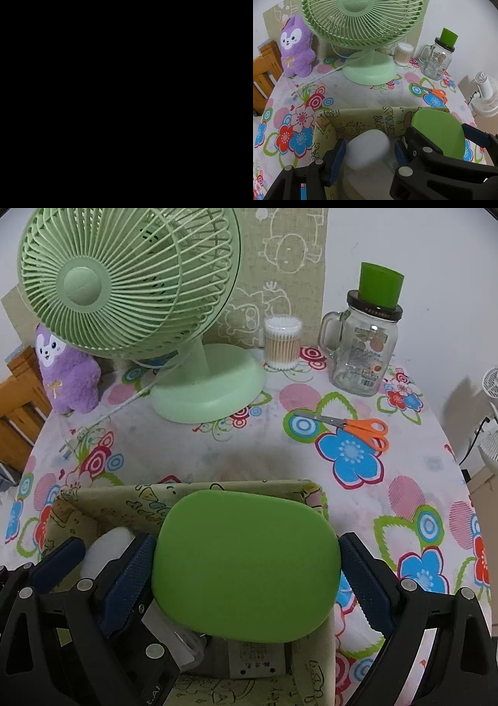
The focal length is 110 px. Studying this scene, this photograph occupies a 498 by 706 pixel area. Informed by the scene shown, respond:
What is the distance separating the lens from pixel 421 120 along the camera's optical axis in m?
0.12

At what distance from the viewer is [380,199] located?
9.5 centimetres

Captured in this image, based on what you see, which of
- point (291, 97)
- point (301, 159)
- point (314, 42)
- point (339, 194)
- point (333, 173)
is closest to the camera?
point (333, 173)

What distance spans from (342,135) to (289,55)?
292 millimetres

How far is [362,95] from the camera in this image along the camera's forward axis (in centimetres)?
27.5

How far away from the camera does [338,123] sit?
0.467 feet

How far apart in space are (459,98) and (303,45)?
553 mm

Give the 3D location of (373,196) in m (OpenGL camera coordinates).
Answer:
(-0.001, -0.118, -0.097)

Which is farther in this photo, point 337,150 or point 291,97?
point 291,97

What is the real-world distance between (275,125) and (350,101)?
220 mm

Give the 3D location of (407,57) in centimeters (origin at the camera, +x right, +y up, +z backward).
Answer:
(11.2, 14.9, -35.5)

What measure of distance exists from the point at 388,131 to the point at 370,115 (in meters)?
0.06

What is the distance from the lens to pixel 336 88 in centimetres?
28.4

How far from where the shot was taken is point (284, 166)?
0.14m

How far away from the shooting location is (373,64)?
0.32 m

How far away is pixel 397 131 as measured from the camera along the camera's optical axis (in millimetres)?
177

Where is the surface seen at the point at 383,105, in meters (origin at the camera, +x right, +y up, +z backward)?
(0.020, -0.013, -0.264)

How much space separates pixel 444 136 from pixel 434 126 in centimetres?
1.9

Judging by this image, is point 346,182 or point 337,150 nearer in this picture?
point 337,150

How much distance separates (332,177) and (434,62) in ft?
1.25

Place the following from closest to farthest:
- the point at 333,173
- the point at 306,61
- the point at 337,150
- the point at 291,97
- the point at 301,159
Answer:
the point at 333,173
the point at 337,150
the point at 301,159
the point at 291,97
the point at 306,61

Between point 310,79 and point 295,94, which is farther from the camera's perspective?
point 310,79

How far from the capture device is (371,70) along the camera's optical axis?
0.31 m
